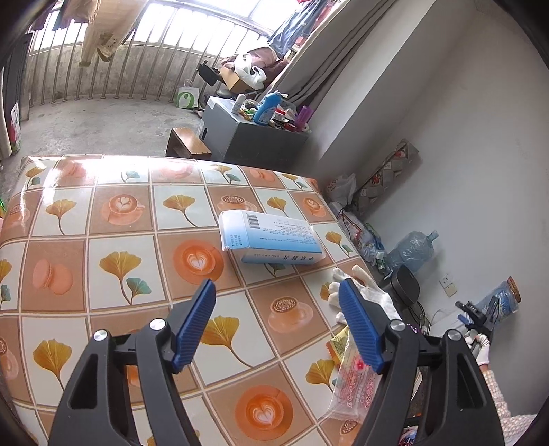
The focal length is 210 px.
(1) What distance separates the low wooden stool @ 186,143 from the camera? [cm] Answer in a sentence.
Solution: The camera sees the low wooden stool @ 186,143 at a depth of 95.9 centimeters.
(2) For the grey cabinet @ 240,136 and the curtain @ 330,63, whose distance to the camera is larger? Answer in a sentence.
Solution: For the grey cabinet @ 240,136 versus the curtain @ 330,63, the deeper object is the curtain.
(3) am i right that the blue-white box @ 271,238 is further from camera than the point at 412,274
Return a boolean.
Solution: False
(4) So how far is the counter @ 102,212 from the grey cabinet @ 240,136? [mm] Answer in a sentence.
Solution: Between the counter @ 102,212 and the grey cabinet @ 240,136, the distance is 829 millimeters.
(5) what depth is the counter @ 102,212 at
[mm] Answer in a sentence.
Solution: The z-distance from the camera to the counter @ 102,212 is 217 millimeters.
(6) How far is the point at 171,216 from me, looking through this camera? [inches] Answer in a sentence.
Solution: The range from the camera to the point at 171,216 is 10.9 inches.
